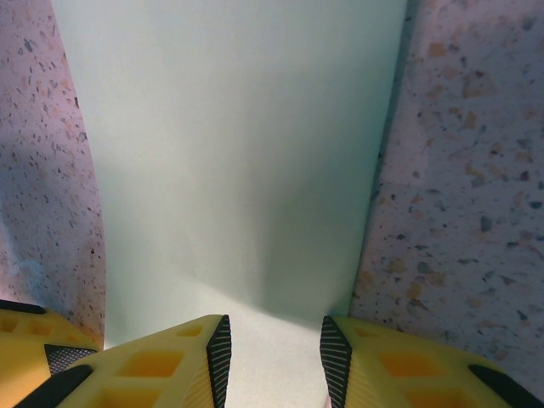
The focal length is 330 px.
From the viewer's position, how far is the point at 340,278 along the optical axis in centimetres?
8.6

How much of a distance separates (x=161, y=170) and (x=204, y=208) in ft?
0.063

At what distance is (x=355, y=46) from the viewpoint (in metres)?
0.069

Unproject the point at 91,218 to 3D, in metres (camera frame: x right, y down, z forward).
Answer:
(-0.072, 0.004, 0.131)

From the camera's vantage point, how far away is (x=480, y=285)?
0.231 feet

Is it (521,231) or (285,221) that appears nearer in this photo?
(521,231)

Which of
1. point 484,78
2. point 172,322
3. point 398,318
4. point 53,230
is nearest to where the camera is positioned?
point 484,78

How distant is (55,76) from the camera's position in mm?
117

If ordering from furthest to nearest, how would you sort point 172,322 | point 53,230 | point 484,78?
point 53,230 → point 172,322 → point 484,78

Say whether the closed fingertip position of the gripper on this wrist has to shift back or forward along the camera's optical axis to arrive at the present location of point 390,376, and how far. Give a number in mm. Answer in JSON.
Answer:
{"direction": "back", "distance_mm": 34}

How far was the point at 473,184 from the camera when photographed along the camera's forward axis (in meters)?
0.066

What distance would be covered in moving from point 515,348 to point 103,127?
0.131 meters

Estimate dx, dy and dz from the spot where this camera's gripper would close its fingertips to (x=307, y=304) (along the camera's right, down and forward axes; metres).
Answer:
(0.008, -0.007, 0.000)

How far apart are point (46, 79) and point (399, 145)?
12.5 centimetres

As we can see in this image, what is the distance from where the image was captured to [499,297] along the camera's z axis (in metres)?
0.069

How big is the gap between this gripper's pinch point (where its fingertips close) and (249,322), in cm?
1.6

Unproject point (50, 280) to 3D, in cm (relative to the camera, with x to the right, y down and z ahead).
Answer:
(-11.1, 3.6, 16.4)

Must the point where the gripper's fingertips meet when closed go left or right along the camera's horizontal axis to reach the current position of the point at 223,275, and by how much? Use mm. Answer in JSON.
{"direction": "left", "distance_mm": 17}

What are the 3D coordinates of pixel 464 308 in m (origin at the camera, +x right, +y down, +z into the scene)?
(0.043, 0.023, 0.073)

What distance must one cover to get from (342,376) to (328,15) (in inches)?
3.10

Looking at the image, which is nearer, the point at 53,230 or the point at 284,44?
the point at 284,44

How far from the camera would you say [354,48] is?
69 millimetres

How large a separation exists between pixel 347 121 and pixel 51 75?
0.110 m

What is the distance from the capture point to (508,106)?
60mm

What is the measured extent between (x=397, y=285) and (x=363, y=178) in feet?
0.089

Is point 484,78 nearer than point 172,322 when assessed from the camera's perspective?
Yes

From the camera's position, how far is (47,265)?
0.161m
